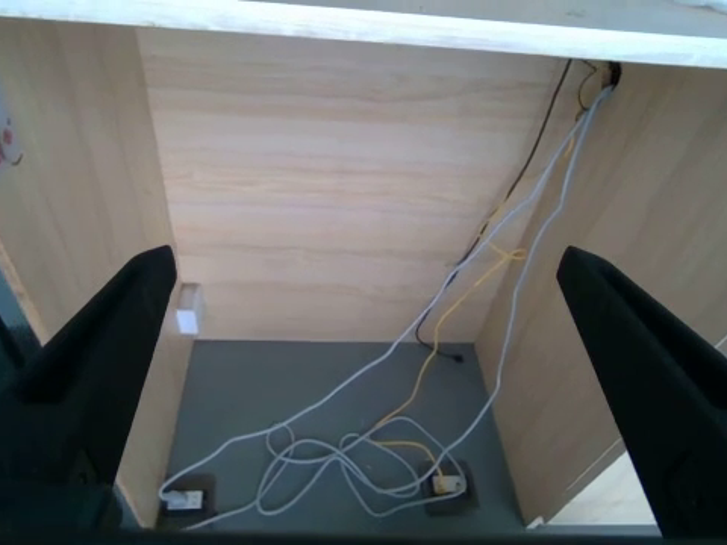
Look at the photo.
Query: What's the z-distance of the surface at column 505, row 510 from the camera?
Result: 103.6 cm
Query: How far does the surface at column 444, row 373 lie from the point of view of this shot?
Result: 119.9 cm
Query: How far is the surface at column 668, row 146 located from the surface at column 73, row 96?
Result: 72.6 cm
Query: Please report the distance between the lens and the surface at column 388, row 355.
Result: 120.7 cm
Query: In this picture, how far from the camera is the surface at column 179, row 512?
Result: 94.8 cm
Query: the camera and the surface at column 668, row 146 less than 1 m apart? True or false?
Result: True
